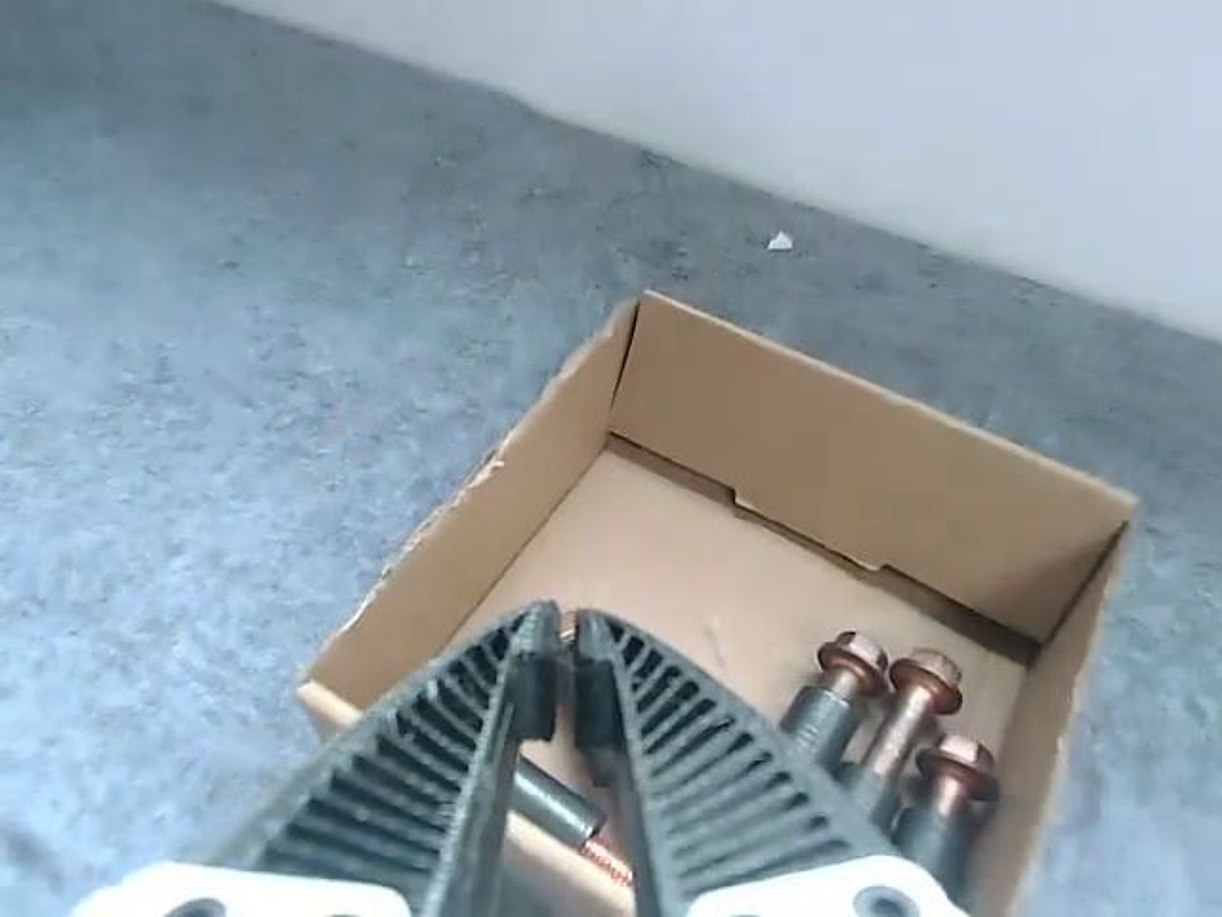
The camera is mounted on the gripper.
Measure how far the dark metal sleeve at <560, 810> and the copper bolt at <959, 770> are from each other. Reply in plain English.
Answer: Approximately 0.100m.
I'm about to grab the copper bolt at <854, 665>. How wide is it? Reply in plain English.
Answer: 0.018m or so.
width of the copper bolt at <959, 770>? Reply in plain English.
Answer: Maybe 0.017m.
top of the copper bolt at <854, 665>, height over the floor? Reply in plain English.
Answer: Its top is 0.020m up.
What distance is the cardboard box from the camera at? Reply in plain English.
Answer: I'd estimate 0.282m.
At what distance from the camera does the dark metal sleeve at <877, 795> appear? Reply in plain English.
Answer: Roughly 0.211m.
